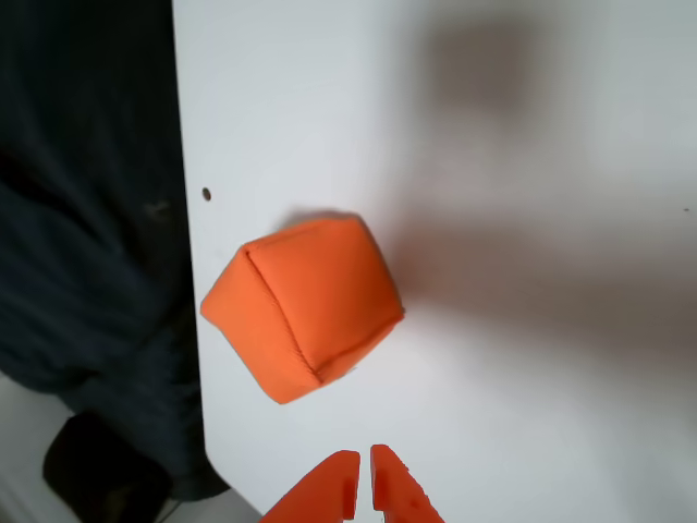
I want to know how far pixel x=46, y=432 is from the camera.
736 mm
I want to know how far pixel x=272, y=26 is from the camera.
159 mm
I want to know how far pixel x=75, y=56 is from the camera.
257 mm
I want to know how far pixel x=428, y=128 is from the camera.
140 mm
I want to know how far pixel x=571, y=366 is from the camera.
146 mm
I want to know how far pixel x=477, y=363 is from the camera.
168 mm
